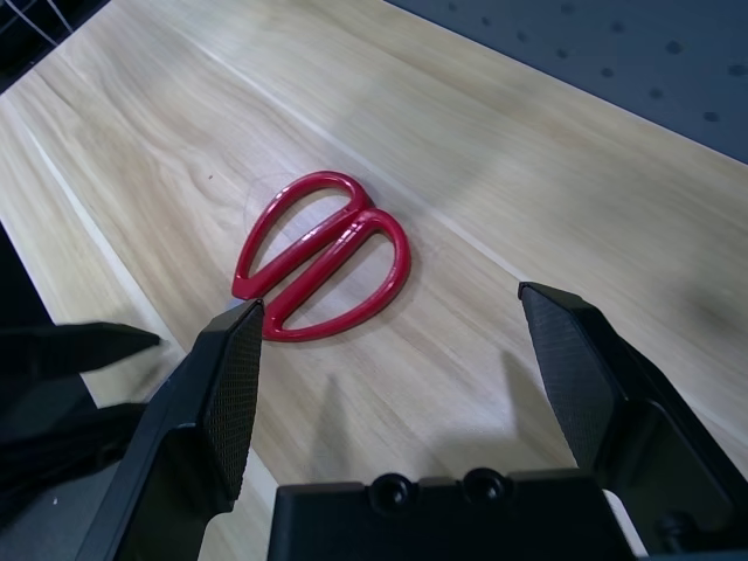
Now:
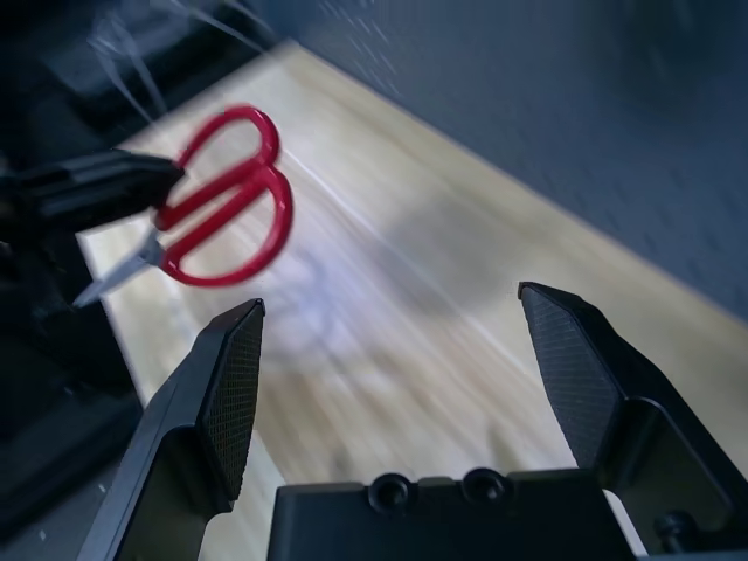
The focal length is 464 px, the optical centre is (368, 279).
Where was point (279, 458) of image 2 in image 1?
hidden
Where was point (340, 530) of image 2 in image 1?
on the gripper
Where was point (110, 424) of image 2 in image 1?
hidden
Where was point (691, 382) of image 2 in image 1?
[701, 241]
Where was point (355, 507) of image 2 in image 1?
on the gripper
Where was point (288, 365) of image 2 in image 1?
[223, 292]
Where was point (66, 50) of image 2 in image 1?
out of view
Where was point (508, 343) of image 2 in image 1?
[477, 227]
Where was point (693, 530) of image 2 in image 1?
on the gripper
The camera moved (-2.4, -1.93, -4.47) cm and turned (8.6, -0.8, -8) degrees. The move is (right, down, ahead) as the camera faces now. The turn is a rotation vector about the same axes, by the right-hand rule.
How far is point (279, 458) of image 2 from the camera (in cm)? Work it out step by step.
Same point in image 1: hidden, so can't triangulate
Depth ≈ 24.2 cm
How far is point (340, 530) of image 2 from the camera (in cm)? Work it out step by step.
Same point in image 1: it moves with the camera, so can't triangulate
Depth ≈ 5.9 cm
